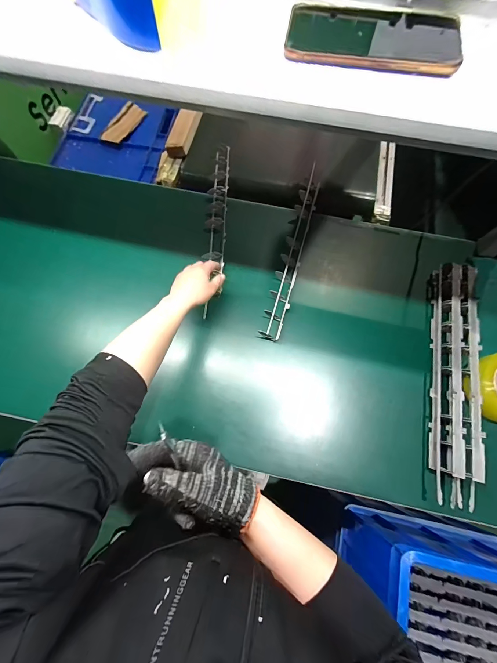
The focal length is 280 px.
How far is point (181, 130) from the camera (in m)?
0.721
